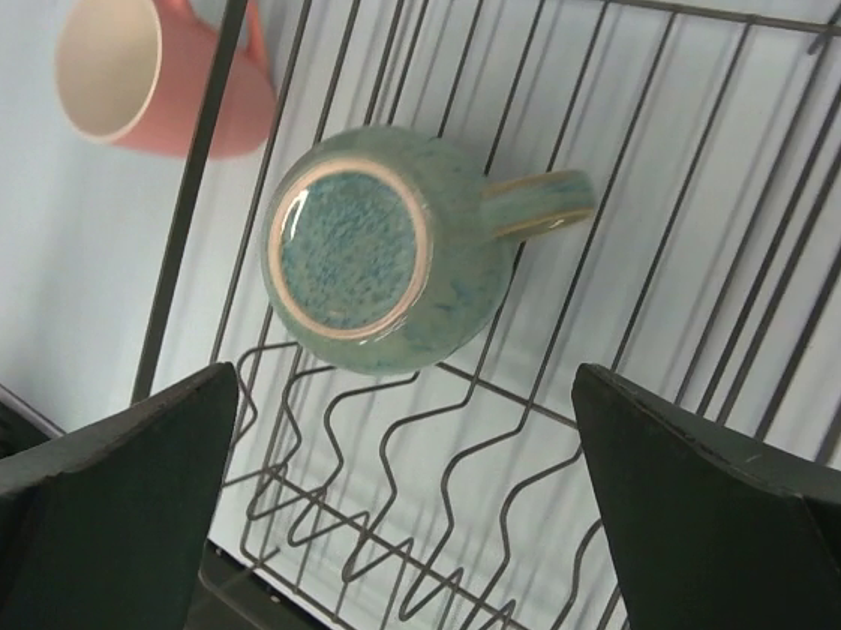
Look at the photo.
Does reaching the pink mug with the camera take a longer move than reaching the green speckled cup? yes
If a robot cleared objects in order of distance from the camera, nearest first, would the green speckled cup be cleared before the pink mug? yes
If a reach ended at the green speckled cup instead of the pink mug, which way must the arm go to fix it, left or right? left
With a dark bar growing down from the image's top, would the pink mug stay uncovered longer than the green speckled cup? no
